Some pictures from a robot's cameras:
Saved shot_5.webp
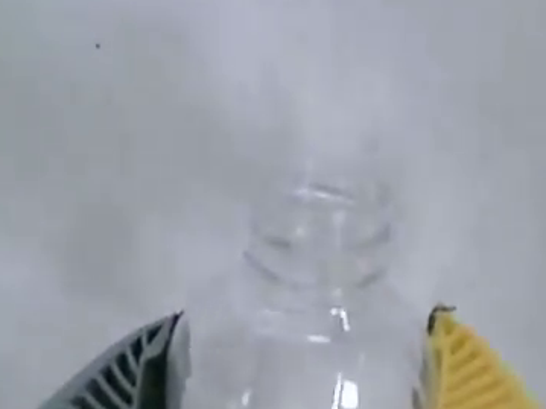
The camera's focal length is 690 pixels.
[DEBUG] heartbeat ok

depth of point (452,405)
about 10.7 centimetres

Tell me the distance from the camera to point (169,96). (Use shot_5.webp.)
about 15.9 centimetres

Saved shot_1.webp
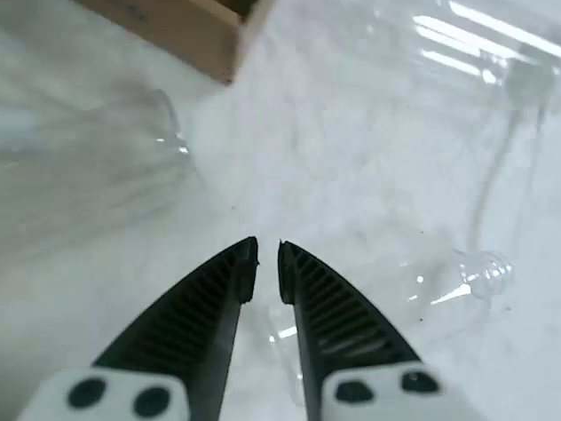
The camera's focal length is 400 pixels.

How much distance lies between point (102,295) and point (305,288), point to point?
about 12.6 centimetres

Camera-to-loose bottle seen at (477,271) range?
about 24.8 centimetres

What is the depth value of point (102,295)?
about 19.8 centimetres

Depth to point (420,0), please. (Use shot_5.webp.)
about 15.1 centimetres

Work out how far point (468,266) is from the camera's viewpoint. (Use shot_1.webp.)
about 24.7 centimetres

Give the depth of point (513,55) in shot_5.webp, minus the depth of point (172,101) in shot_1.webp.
-6.6 centimetres

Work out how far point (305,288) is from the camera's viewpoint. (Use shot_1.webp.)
about 11.7 centimetres

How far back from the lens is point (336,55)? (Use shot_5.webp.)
about 15.4 centimetres

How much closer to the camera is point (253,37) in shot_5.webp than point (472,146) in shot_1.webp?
10.1 centimetres

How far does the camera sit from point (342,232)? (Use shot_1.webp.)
about 23.1 centimetres

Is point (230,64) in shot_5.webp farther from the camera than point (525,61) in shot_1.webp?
no

